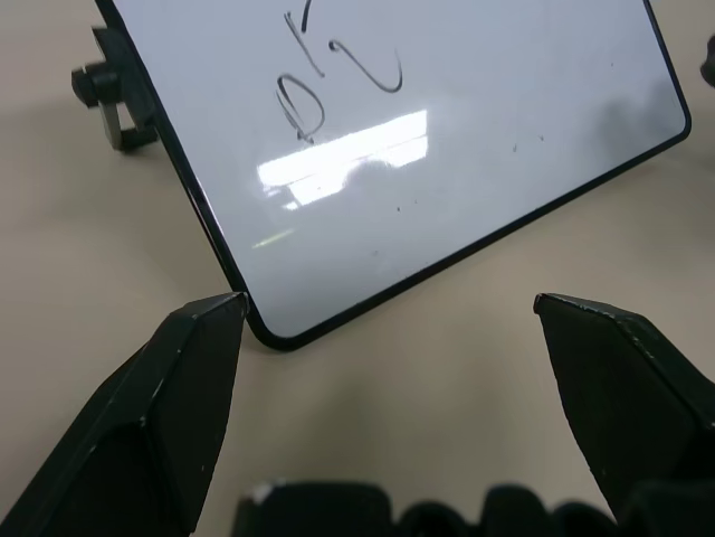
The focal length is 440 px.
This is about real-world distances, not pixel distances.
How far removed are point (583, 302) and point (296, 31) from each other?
0.474 feet

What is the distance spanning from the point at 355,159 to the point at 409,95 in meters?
0.039

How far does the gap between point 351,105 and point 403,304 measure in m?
0.089

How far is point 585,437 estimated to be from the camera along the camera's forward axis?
0.269 feet

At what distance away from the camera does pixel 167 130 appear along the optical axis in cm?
15.0

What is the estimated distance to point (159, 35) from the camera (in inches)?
5.94

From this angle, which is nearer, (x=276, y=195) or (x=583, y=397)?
(x=583, y=397)

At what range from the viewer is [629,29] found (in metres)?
0.241

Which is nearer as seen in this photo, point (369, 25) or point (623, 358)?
point (623, 358)

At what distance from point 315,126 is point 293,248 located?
4.8 cm

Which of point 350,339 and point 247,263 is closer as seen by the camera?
point 247,263

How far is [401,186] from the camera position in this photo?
18.1 centimetres

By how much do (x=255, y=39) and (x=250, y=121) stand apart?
0.032 meters

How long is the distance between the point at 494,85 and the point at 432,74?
3.3cm

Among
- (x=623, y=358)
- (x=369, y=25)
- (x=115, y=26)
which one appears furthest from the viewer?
(x=369, y=25)

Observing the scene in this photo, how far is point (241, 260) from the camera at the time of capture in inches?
6.11

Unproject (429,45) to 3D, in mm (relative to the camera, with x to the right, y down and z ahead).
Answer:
(32, -99, 191)

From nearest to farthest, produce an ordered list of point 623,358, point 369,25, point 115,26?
point 623,358, point 115,26, point 369,25

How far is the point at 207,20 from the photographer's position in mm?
157

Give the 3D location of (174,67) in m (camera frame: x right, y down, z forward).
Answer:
(-0.063, -0.071, 0.152)

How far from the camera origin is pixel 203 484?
7.5 cm

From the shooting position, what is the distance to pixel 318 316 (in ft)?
0.531

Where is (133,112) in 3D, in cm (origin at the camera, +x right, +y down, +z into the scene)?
(-7.4, -5.3, 14.5)
